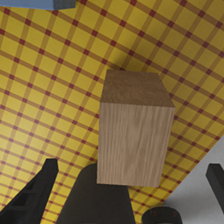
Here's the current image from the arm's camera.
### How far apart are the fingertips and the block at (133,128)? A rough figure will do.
Around 1 in

